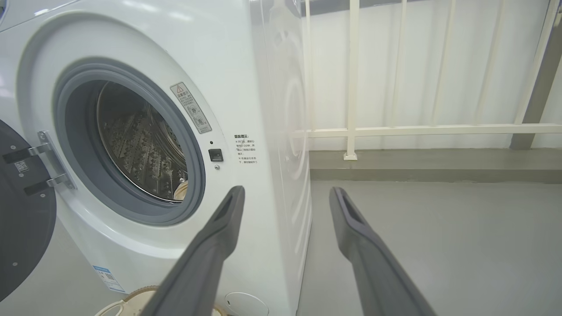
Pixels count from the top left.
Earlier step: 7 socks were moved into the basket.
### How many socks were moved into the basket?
7 socks

### Distance from camera: which is greater, the white railing at (417, 130) or the point at (61, 38)?
The white railing at (417, 130) is deeper.

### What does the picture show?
A gripper's two dark fingers point toward a white front-loading washing machine with its door open, beside a pale railing on a grey floor.

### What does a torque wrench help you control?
It helps you control how tightly a bolt or nut is fastened.

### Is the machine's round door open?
Yes, it's open.

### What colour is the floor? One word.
Grey

